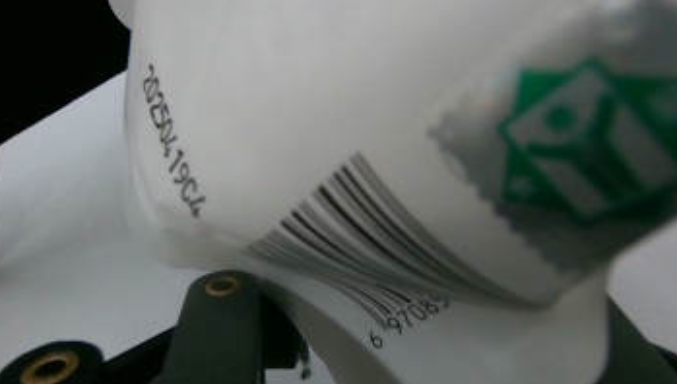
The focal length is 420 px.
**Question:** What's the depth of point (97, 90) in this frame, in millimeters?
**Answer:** About 341 millimeters.

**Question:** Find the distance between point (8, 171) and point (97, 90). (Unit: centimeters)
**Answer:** roughly 9.1 centimeters

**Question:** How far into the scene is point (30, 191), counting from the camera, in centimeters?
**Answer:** About 26.1 centimeters.

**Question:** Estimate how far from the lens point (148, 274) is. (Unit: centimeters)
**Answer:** Approximately 17.4 centimeters.

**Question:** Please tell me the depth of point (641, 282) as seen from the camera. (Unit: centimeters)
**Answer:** About 11.0 centimeters.

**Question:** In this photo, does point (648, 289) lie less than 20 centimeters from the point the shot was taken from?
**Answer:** yep

